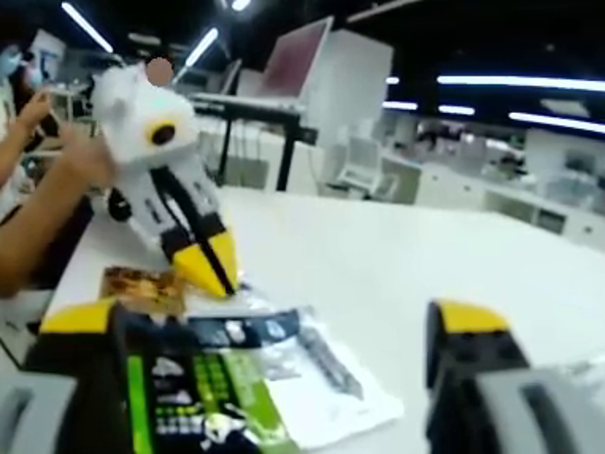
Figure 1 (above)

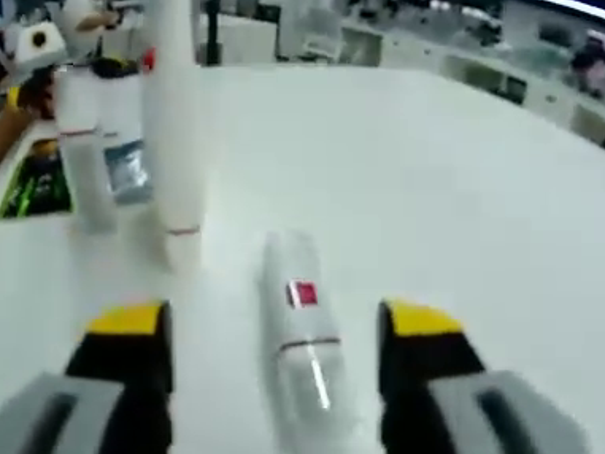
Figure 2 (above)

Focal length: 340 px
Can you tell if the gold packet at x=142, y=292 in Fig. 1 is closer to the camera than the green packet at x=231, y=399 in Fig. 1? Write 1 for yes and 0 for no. 0
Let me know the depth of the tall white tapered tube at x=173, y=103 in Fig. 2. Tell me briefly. 5.4 inches, roughly.
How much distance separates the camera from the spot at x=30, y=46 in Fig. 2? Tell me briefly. About 11.1 inches.
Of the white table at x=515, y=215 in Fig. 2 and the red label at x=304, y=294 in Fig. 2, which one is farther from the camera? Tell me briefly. The white table lies farther out.
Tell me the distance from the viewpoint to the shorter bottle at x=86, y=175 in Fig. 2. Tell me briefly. Its depth is about 7.2 inches.
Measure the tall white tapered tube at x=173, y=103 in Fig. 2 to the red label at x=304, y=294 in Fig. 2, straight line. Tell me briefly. Estimated: 4.4 inches.
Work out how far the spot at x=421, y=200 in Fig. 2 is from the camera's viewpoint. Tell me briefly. 12.1 inches from the camera.
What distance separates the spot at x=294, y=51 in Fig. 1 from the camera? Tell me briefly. Depth: 31.8 inches.
